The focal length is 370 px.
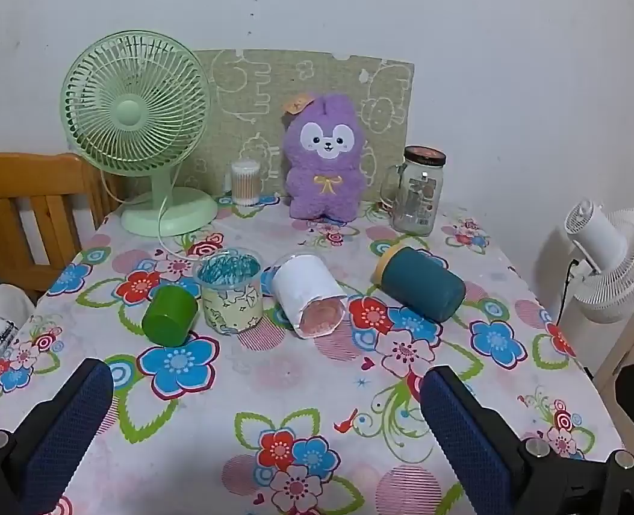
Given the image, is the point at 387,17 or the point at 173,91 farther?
the point at 387,17

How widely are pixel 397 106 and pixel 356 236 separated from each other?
0.272m

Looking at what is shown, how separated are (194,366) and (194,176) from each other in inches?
17.89

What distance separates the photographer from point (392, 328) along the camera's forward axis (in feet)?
1.398

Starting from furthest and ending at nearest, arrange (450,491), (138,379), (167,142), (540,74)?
(540,74) > (167,142) > (138,379) > (450,491)

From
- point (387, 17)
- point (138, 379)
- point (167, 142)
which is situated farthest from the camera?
point (387, 17)

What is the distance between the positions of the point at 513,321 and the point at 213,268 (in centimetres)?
39.7

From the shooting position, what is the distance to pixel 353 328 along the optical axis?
422mm

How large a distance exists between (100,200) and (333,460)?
64.5 cm

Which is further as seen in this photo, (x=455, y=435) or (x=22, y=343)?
(x=22, y=343)

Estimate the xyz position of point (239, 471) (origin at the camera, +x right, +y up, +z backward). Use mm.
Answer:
(-57, -174, -260)

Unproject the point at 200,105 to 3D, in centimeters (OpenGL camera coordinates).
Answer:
(-15.4, 21.0, -45.9)

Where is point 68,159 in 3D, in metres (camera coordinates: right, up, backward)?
(-0.483, 0.197, -0.593)

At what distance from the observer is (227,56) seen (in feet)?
1.907

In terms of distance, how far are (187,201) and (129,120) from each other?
0.745 ft

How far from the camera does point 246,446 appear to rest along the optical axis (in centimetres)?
28.1

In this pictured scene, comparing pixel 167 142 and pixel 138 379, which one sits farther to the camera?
pixel 167 142

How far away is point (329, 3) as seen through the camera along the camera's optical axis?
0.546 m

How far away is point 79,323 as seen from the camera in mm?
371

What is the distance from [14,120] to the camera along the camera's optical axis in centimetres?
55.6

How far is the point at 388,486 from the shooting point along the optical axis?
25.8cm

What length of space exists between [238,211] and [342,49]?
0.358 metres

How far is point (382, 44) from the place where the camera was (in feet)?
1.949
